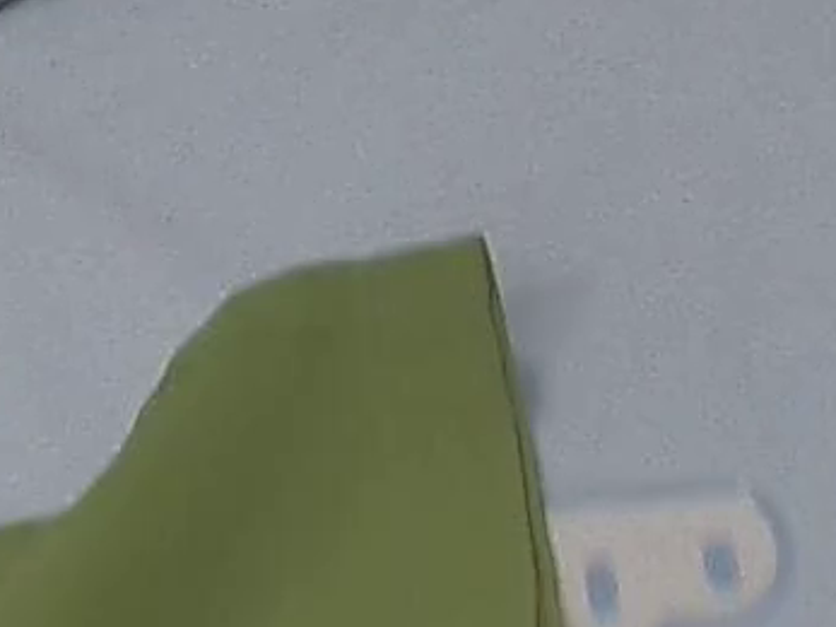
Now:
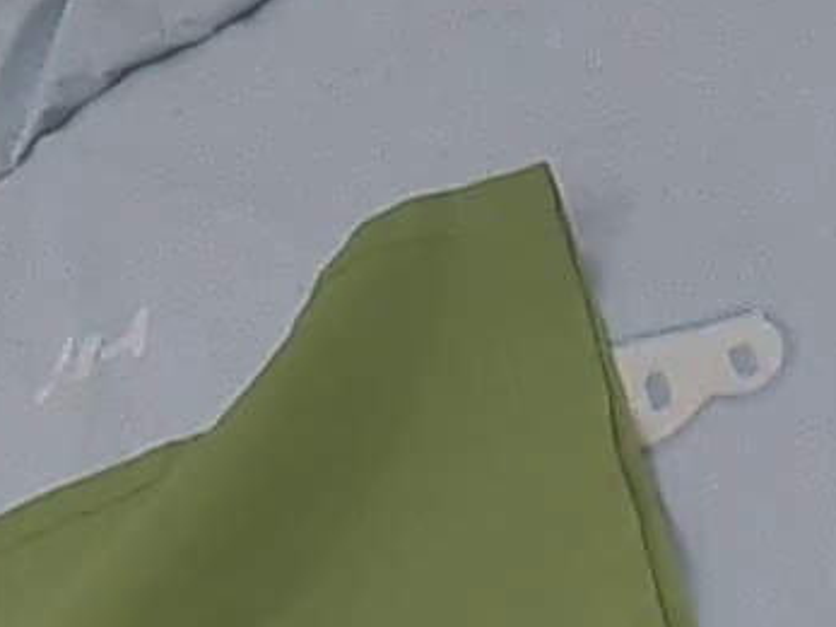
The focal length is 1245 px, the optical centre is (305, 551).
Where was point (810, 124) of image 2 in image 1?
[834, 217]
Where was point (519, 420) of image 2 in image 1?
[418, 601]
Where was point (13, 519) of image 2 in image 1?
out of view
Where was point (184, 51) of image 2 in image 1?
out of view
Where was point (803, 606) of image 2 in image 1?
out of view
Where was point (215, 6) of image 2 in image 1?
out of view
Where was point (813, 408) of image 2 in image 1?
out of view
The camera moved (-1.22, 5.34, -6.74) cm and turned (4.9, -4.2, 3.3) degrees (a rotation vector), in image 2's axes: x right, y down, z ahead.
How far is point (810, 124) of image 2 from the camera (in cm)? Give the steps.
Match in image 1: (834, 217)
Lens distortion: too large to triangulate
Depth ≈ 27.7 cm
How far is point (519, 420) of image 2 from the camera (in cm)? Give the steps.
Match in image 1: (418, 601)
Lens distortion: small
With the camera's turn undone = (418, 601) rotated by (-4.9, 4.2, -3.3) degrees = (518, 700)
Parallax in y = 700 - 420 = 280 px
Pixels from centre = 700 - 551 = 149 px
Depth = (focal length × move down - pixels from centre × move ahead) / parallax = (1245 × 5.34 - 149 × (-6.74)) / 280 = (6648.3 - (-1004.26)) / 280 = 7652.56 / 280 = 27.3 cm
